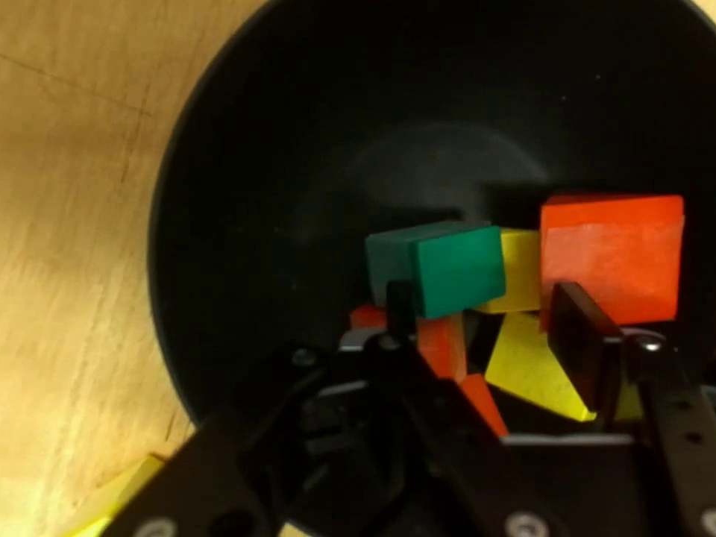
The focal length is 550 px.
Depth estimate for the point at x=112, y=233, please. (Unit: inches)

7.9 inches.

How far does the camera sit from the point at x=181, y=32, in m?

0.191 metres.

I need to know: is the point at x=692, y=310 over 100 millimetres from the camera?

Yes.

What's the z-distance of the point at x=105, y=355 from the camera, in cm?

20.9 centimetres.

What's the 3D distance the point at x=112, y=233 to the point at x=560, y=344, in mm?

158 millimetres.

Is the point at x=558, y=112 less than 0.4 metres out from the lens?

Yes.

